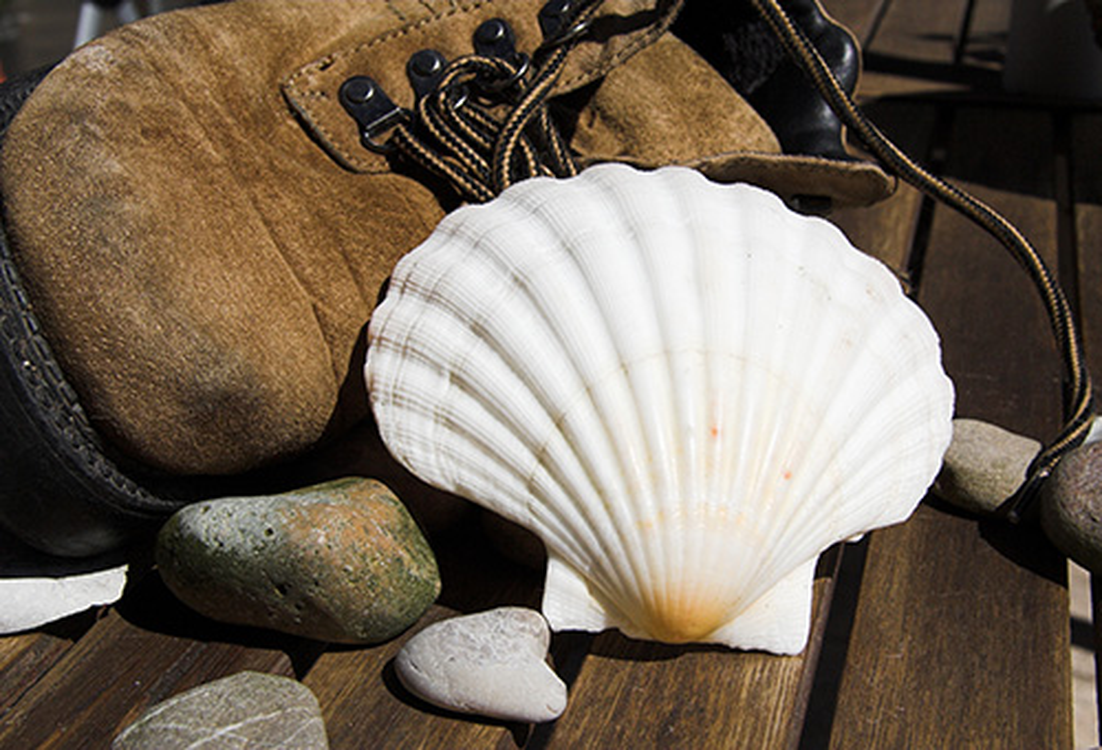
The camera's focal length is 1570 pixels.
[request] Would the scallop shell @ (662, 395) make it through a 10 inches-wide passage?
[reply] Yes.
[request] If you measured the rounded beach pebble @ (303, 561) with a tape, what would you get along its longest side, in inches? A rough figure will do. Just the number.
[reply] 2
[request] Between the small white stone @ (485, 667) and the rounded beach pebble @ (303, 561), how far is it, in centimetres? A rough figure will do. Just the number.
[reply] 4
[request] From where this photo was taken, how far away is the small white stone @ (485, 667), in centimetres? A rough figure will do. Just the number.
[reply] 31
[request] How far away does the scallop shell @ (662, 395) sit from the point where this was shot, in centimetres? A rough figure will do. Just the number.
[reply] 32
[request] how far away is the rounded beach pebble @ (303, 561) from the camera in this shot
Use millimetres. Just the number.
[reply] 312
